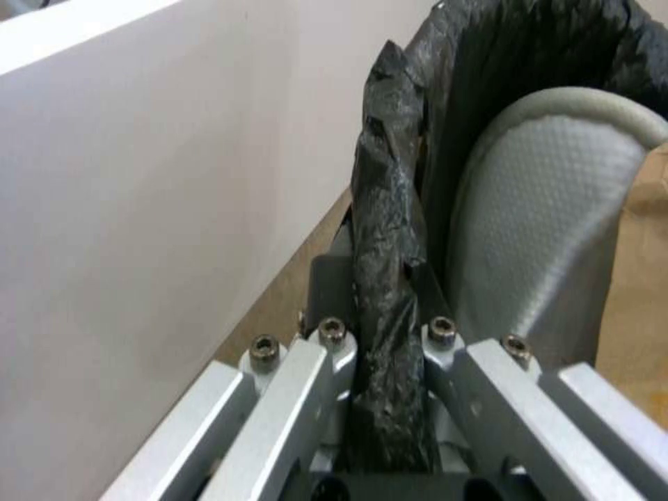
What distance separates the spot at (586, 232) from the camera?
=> approx. 13.5 cm
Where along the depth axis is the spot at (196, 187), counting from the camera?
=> approx. 32.2 cm
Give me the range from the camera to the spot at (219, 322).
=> approx. 49.9 cm
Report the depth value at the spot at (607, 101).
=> approx. 13.7 cm
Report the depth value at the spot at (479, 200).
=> approx. 17.1 cm
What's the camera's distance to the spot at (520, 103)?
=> approx. 15.6 cm
